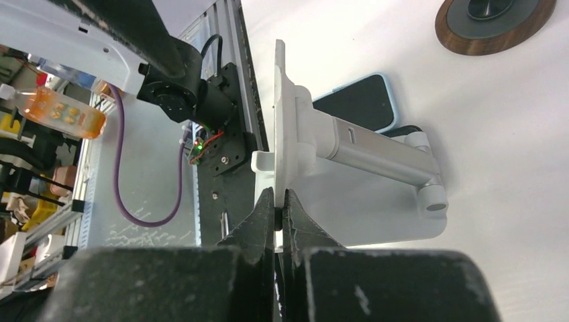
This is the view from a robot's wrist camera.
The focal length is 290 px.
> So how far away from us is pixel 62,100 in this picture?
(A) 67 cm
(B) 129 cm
(A) 67 cm
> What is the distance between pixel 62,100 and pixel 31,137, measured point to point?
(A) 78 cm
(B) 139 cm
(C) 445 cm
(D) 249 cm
(D) 249 cm
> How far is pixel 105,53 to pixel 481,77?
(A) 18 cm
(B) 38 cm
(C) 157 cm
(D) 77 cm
(B) 38 cm
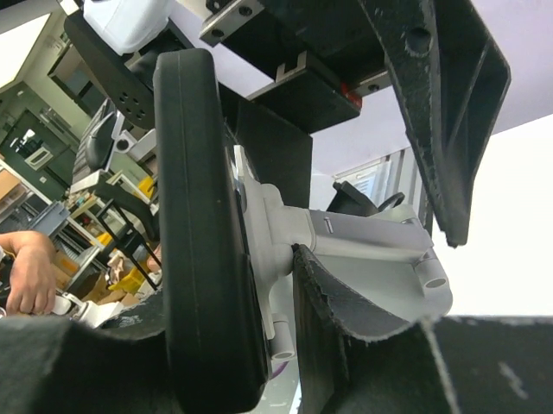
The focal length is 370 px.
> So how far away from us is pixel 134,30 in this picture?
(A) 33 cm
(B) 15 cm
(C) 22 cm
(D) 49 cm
(A) 33 cm
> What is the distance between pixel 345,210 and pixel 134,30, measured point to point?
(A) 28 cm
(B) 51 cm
(A) 28 cm
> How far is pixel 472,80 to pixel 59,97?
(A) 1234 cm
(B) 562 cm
(B) 562 cm
